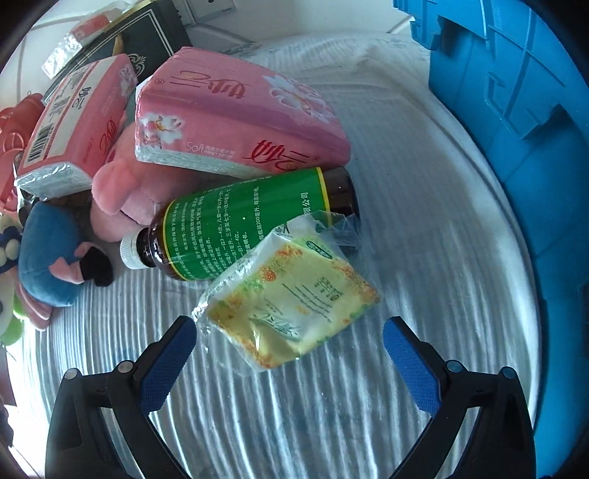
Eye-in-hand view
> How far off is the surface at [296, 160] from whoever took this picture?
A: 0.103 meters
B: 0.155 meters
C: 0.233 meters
A
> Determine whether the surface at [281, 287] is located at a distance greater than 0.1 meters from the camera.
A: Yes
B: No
B
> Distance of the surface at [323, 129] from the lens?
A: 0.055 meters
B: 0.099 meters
B
